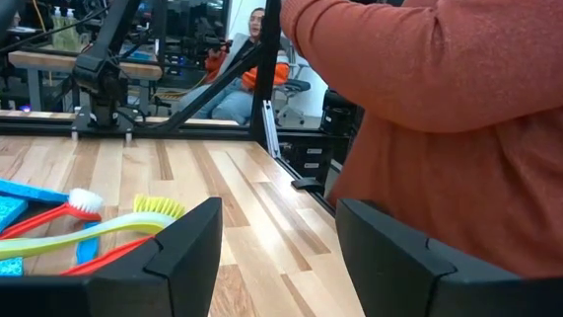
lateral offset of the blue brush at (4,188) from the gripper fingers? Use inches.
left: 12.7
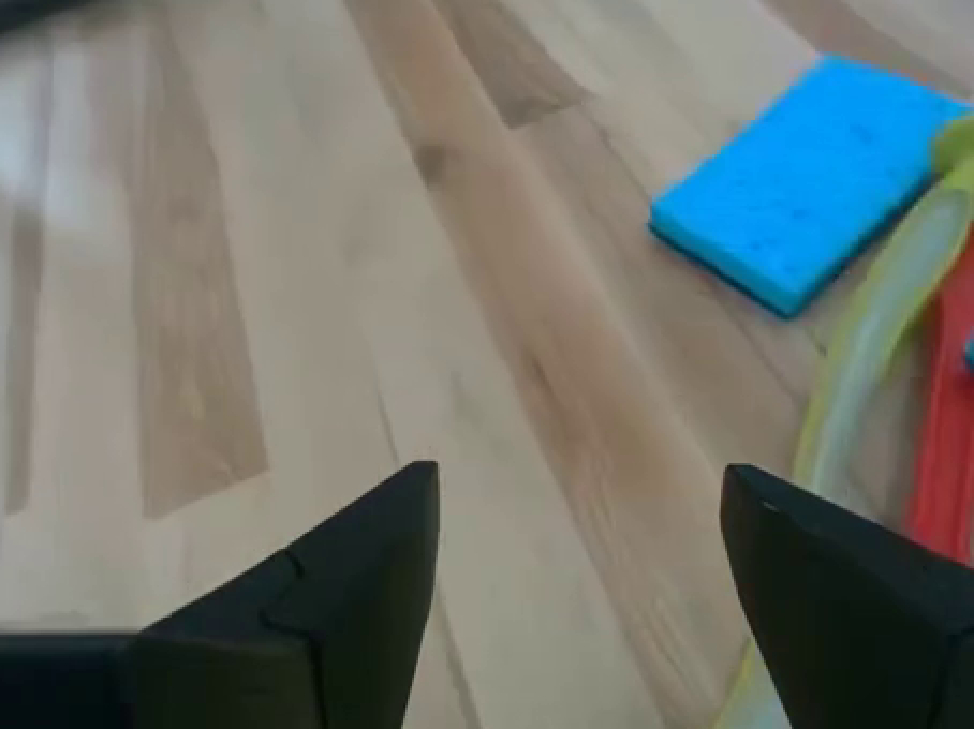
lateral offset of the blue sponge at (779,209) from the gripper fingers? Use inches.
right: 3.1
